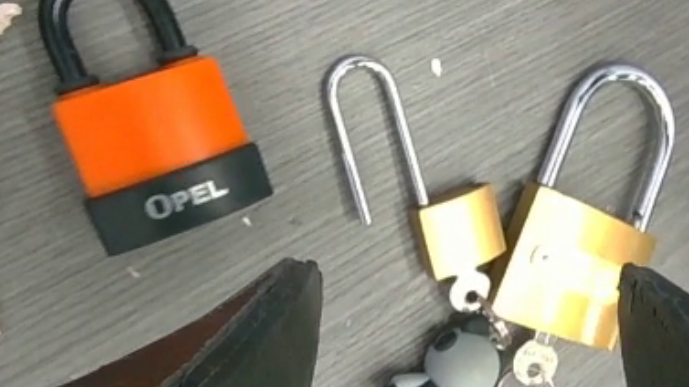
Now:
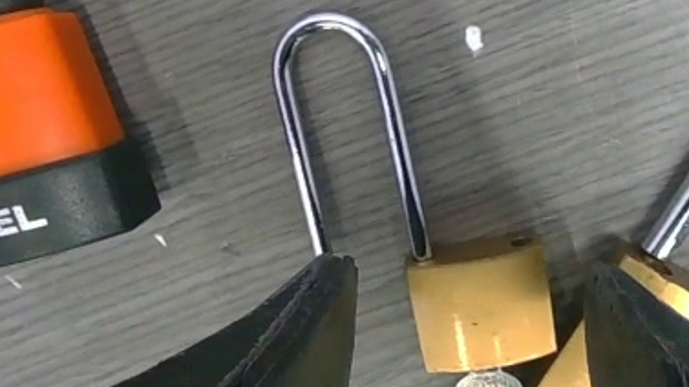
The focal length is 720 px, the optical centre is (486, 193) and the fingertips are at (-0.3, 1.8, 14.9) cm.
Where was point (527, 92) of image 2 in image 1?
[466, 96]
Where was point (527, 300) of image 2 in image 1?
[485, 220]
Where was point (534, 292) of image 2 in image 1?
[489, 215]
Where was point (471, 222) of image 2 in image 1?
[442, 180]
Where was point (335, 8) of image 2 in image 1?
[359, 52]
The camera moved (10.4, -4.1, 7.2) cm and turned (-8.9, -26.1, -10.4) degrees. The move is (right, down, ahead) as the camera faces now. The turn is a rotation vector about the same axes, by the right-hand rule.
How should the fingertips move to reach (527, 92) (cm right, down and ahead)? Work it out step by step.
Match in image 1: (466, 96)
Lens distortion: small
Without the rotation = (466, 96) rotated by (8.9, 26.1, 10.4) degrees = (852, -9)
Shift in x = 852 - 527 = 325 px
Pixels from centre = 852 - 486 = 366 px
Depth = (focal length * move right - pixels from centre * move ahead) / shift = (720 * 10.4 - 366 * 7.2) / 325 = (7488 - 2635.2) / 325 = 4852.8 / 325 = 14.9 cm
Right of the camera = (x - centre x) * depth / focal length = (527 - 486) * 14.9 / 720 = 0.8 cm
Down from the camera = (y - centre y) * depth / focal length = (92 - 193) * 14.9 / 720 = -2.1 cm
From the fingertips = (right, down, depth) - fingertips = (0.8, -2.1, 14.9) - (-0.3, 1.8, 14.9) = (1.1, -3.9, 0.0) cm
Between the fingers? no
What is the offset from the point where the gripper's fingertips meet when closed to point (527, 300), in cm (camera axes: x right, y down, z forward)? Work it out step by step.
Match in image 1: (485, 220)
Lens distortion: small
Without the rotation = (485, 220) rotated by (8.9, 26.1, 10.4) degrees = (843, 135)
Shift in x = 843 - 527 = 316 px
Pixels from centre = 843 - 486 = 357 px
Depth = (focal length * move right - pixels from centre * move ahead) / shift = (720 * 10.4 - 357 * 7.2) / 316 = (7488 - 2570.4) / 316 = 4917.6 / 316 = 15.6 cm
Right of the camera = (x - centre x) * depth / focal length = (527 - 486) * 15.6 / 720 = 0.9 cm
Down from the camera = (y - centre y) * depth / focal length = (300 - 193) * 15.6 / 720 = 2.3 cm
From the fingertips = (right, down, depth) - fingertips = (0.9, 2.3, 15.6) - (-0.3, 1.8, 14.9) = (1.2, 0.5, 0.7) cm
Between the fingers? yes
